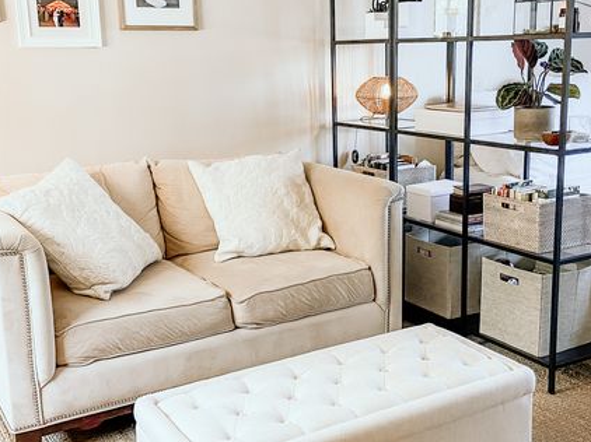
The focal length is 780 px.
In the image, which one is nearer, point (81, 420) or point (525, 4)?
point (81, 420)

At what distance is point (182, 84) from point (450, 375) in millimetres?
2027

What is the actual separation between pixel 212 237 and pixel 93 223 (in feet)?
2.08

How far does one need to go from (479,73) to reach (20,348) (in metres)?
2.99

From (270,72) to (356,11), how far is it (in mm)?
586

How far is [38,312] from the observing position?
236 cm

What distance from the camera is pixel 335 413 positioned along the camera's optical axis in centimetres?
191

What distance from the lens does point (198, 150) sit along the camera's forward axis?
3.66 m

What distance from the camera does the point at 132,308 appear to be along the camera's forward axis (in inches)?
100

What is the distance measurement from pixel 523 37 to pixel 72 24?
6.01 ft

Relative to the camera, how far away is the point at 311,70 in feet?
12.8

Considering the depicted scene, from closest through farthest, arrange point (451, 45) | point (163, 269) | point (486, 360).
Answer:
point (486, 360) < point (163, 269) < point (451, 45)

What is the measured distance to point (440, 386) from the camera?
2039 millimetres

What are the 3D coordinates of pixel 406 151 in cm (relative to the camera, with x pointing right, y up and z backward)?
(60, 37, -416)

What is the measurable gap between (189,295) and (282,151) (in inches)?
56.1

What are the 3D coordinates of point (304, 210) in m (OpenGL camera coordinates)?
(0.04, 0.04, -3.21)

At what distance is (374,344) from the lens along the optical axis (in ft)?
7.77

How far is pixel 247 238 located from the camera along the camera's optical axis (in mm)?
3075

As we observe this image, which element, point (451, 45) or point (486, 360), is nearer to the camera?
point (486, 360)

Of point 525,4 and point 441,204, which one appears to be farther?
point 525,4

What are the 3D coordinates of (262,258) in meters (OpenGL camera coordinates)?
(-0.13, -0.15, -3.06)

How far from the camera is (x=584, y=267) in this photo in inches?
118

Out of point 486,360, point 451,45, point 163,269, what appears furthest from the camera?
point 451,45
